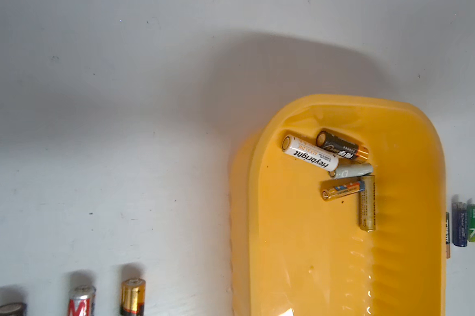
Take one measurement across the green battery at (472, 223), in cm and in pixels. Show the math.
Actual size ≈ 4.5 cm
Endpoints: (472, 204), (473, 242)
Size in pixels = √((473 − 472)² + (242 − 204)²) = 38 px
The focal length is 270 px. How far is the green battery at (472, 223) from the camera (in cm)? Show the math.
Distance from the camera = focal length × actual size ÷ size in pixels = 270 × 4.5 ÷ 38 = 32.0 cm
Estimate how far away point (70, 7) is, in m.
0.156
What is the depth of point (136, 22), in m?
0.171
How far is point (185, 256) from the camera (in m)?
0.190
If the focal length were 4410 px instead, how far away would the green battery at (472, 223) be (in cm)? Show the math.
Distance from the camera = focal length × actual size ÷ size in pixels = 4410 × 4.5 ÷ 38 = 522.2 cm
